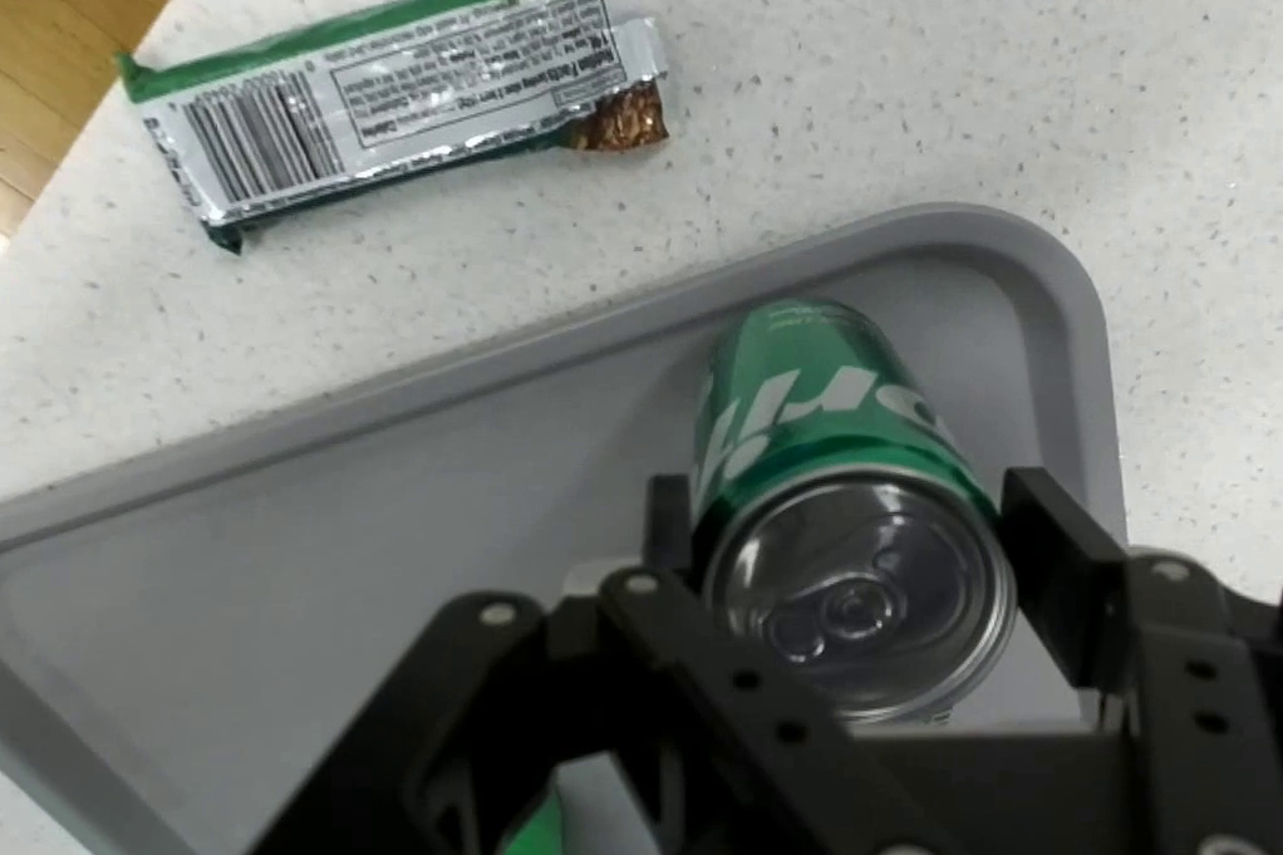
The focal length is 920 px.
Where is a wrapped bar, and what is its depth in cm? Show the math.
Position in the image: (408, 103)
Endpoints: (165, 157), (658, 47)
Apparent span = √((658 - 165)² + (157 - 47)²) = 505 px
True span ≈ 12.6 cm
Depth = focal length × true span / apparent span = 920 × 12.6 / 505 = 23.0 cm
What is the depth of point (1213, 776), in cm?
7.8
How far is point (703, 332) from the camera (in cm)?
27.9
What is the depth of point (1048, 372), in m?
0.291
